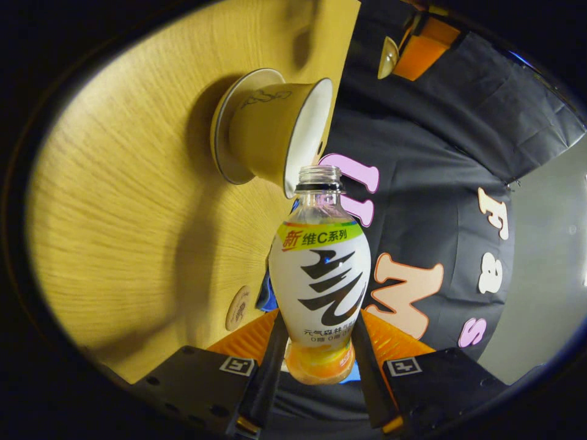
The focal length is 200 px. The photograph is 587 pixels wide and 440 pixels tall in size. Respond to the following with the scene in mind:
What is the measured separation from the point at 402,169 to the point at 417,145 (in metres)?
0.191

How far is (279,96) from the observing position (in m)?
0.078

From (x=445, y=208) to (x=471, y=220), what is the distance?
0.596 feet

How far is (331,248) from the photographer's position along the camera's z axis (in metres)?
0.089

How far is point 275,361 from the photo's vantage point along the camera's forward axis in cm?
7.4

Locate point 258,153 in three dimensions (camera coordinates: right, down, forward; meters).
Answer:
(-0.018, -0.037, 0.093)

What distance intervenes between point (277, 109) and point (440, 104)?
1.094m

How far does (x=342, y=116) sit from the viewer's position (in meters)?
0.823

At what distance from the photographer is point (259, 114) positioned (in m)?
0.083

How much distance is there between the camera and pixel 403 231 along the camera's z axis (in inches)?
27.23

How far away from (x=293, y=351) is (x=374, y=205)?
0.731 metres

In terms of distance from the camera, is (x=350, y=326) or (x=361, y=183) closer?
(x=350, y=326)

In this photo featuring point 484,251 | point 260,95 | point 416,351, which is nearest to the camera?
point 416,351

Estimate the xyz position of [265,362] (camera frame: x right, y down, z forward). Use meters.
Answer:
(-0.016, 0.074, 0.069)

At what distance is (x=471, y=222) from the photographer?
0.656m

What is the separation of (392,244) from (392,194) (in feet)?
0.795

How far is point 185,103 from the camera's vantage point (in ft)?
0.236

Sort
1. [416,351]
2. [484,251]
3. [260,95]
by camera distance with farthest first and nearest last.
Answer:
[484,251] > [260,95] > [416,351]

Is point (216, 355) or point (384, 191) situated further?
point (384, 191)

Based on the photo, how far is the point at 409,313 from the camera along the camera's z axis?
59.0 cm

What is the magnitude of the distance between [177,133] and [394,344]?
0.169m

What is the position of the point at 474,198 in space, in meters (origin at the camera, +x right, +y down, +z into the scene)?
(0.923, -0.140, 0.689)
